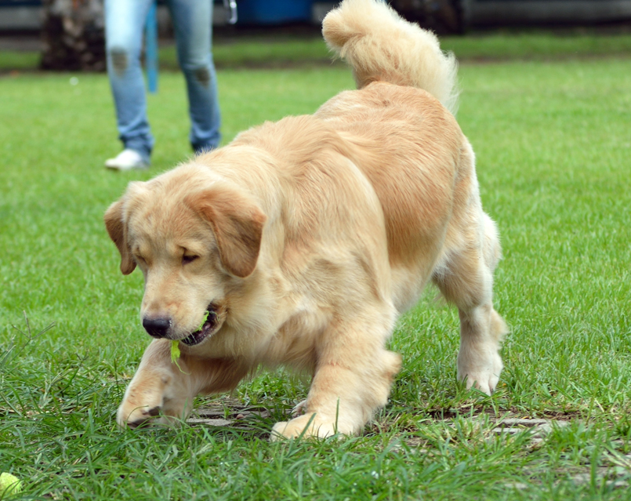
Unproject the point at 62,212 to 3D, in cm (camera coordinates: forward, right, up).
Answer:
(734, -180, 27)

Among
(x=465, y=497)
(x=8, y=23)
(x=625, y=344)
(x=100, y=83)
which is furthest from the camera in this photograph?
(x=8, y=23)

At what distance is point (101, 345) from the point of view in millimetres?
4462

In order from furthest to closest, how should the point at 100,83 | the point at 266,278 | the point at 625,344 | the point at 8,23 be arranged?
the point at 8,23
the point at 100,83
the point at 625,344
the point at 266,278

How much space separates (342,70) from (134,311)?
44.9ft

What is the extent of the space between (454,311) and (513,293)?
301 mm

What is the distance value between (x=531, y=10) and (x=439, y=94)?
2552 cm

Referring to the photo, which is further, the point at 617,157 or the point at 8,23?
the point at 8,23

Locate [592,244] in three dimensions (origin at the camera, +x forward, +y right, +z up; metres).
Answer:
(5.71, 1.52, 0.03)

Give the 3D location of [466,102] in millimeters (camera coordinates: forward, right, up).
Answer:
(12547, 1828, 1790)

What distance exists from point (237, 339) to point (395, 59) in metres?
1.71

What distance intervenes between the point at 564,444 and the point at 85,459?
4.72ft

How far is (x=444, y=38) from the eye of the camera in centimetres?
2369

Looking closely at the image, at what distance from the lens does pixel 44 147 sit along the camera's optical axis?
1061 centimetres

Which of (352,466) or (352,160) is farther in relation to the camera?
(352,160)

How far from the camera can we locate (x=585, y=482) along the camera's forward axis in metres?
2.71

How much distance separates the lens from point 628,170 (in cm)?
767

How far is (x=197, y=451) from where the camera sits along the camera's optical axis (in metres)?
3.11

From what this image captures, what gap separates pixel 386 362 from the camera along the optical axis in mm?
3332

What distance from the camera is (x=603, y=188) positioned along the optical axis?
282 inches

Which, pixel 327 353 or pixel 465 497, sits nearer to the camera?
pixel 465 497

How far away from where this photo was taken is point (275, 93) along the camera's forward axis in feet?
46.9

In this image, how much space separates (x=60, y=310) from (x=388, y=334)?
2.24m
